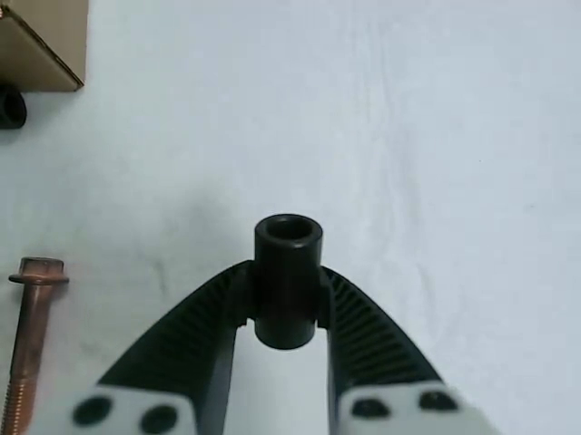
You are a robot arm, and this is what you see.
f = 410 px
farther target (the black sleeve at pixel x=287, y=272, pixel x=337, y=373): the black sleeve at pixel x=287, y=272
estimated depth of pixel x=64, y=257: 17 centimetres
estimated depth of pixel x=102, y=95: 18 centimetres
pixel x=59, y=222 depth estimate: 17 centimetres
camera depth of pixel x=119, y=201: 17 centimetres
pixel x=337, y=373–the black sleeve at pixel x=287, y=272 distance: 4 centimetres
distant one of pixel x=165, y=288, pixel x=398, y=411: pixel x=165, y=288
